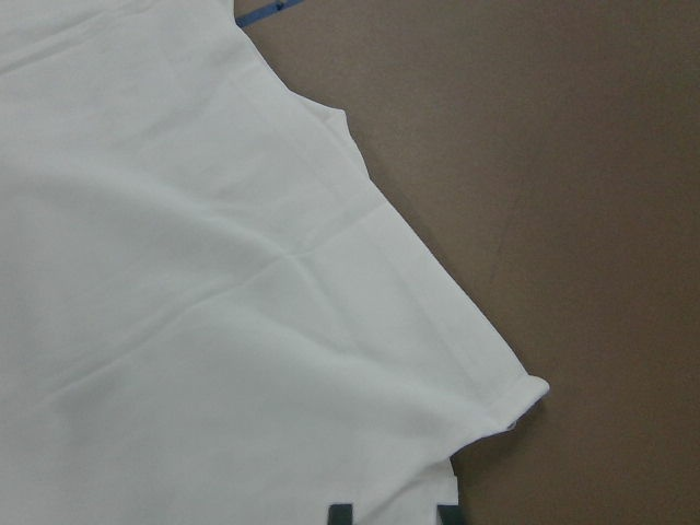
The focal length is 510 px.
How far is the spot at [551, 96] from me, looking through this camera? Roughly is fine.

About 29 centimetres from the camera.

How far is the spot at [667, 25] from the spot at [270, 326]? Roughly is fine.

I get 30 centimetres.

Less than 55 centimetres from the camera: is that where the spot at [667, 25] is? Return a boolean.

true

